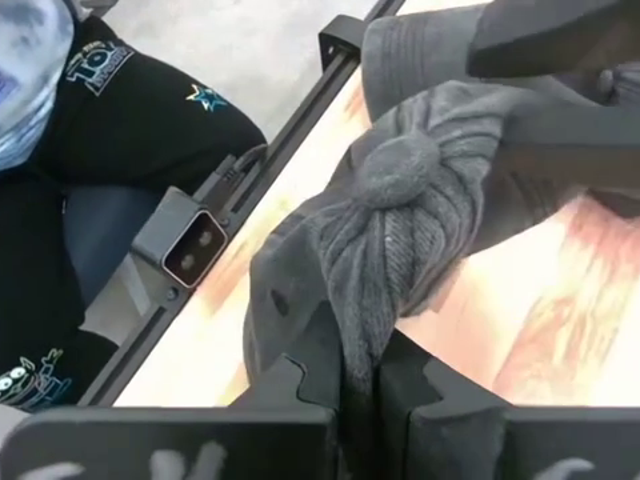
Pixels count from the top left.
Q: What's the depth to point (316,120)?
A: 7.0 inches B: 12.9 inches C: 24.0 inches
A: B
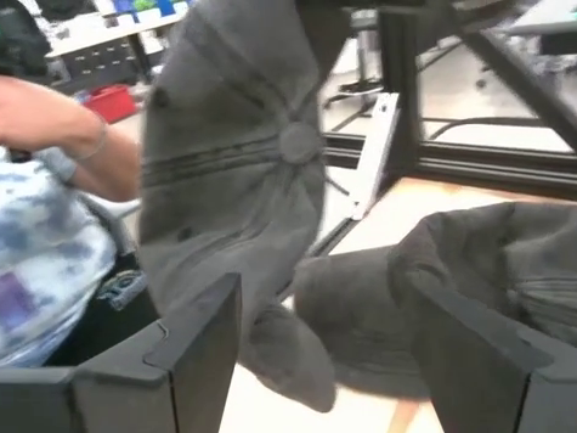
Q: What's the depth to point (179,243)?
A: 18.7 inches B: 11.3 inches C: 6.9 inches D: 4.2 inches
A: C
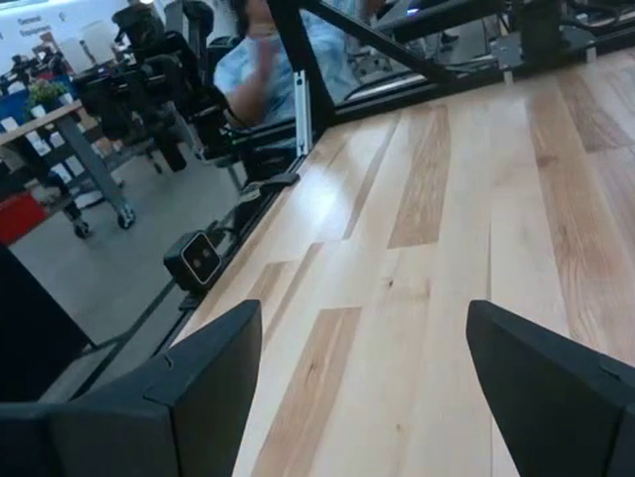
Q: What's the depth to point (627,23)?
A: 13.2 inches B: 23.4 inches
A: B
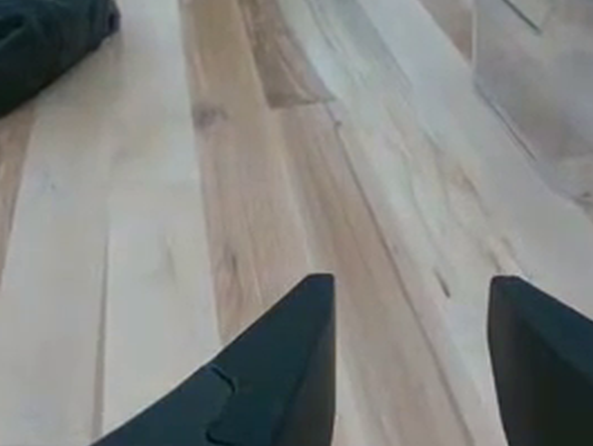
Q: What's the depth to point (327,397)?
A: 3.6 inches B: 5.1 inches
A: A
